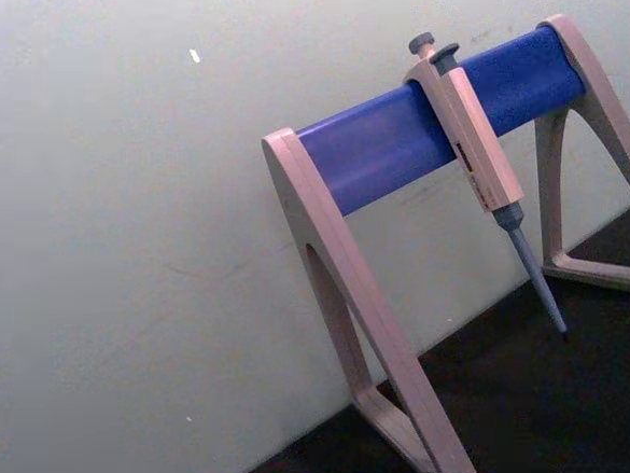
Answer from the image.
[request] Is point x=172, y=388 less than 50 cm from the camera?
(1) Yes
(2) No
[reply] 1
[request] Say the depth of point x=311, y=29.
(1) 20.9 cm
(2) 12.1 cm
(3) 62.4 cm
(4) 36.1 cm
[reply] 4
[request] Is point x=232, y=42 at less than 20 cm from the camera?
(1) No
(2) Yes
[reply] 1
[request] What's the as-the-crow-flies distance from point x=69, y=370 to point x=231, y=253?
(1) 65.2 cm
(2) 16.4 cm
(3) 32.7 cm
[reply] 2
